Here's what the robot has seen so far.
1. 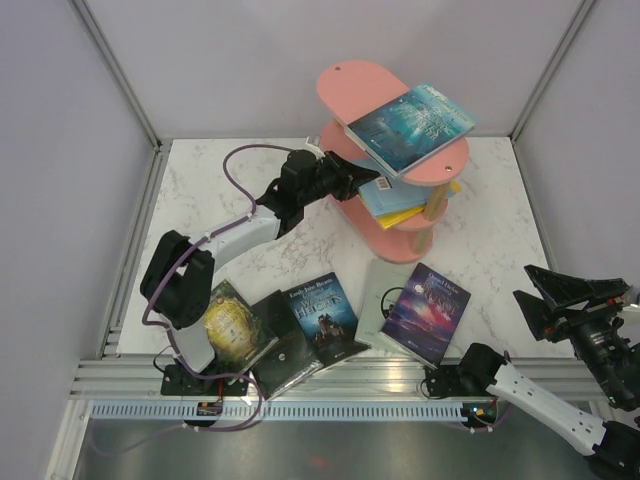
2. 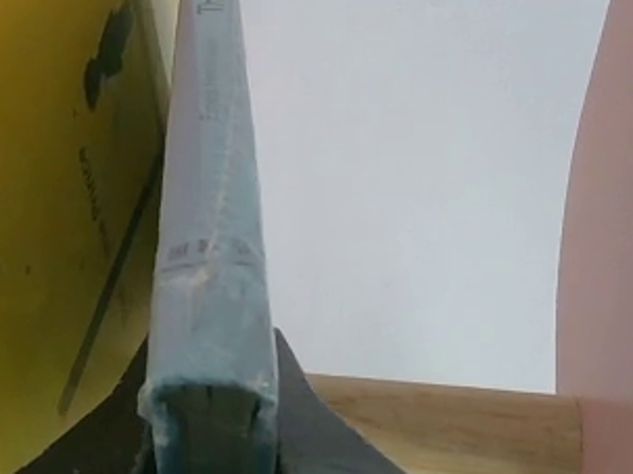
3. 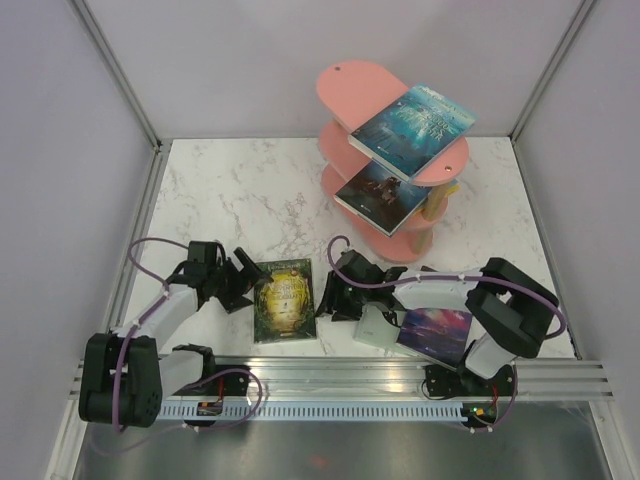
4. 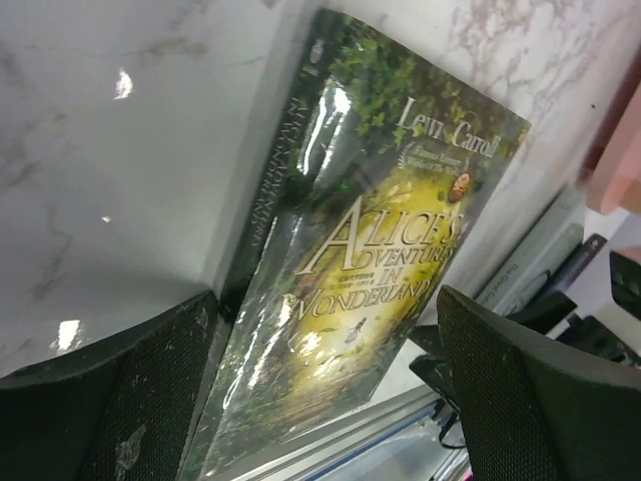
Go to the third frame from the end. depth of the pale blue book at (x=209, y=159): 4.2 inches
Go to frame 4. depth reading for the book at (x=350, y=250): 6.3 inches
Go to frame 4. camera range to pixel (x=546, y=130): 9.6 inches
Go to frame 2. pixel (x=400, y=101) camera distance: 25.2 inches
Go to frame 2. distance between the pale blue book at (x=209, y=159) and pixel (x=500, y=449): 7.3 inches
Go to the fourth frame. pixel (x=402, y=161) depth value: 5.9 inches
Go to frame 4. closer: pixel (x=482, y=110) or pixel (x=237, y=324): pixel (x=237, y=324)
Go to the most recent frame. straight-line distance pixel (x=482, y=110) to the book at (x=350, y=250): 3.3 inches
